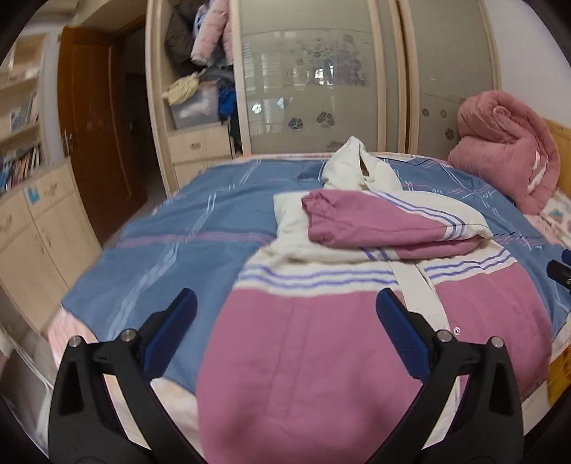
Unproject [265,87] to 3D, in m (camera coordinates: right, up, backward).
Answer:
(-0.114, 0.758, -1.012)

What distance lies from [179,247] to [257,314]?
0.258 m

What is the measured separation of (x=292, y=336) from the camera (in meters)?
0.224

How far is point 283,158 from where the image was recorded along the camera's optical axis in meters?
1.048

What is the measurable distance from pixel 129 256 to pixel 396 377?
53.5cm

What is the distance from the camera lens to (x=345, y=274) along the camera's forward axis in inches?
11.93

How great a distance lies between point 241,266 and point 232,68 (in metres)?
1.251

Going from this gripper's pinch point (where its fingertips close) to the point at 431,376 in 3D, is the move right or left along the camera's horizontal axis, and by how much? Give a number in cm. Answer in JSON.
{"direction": "right", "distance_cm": 4.6}

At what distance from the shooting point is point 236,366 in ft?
0.639

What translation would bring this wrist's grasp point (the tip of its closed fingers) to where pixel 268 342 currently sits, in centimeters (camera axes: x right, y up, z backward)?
(-1.9, -9.2, -8.8)

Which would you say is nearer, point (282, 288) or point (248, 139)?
point (282, 288)

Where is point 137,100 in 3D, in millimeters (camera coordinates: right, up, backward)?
(-2536, 2175, -2634)

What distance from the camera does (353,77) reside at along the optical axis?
0.951 metres

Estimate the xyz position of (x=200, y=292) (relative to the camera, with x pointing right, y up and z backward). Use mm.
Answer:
(-128, -97, -299)

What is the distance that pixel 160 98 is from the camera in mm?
1057

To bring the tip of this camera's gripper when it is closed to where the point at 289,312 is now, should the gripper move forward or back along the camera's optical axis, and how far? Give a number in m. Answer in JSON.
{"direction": "forward", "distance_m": 0.118}

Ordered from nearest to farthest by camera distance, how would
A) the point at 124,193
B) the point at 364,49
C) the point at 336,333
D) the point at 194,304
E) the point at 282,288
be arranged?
the point at 194,304 → the point at 336,333 → the point at 282,288 → the point at 364,49 → the point at 124,193

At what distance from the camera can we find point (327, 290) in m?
0.279

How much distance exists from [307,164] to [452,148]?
1.074 meters

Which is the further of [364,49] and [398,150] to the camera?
[398,150]

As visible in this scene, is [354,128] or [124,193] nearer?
[354,128]

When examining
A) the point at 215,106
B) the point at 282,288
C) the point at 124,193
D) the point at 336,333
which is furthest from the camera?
the point at 124,193

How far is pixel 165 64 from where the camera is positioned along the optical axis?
3.271 ft

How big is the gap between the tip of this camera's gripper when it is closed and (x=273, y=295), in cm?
14.9

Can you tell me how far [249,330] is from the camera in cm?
22.9

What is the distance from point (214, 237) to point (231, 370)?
28.9 cm

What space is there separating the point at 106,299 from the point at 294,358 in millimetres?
335
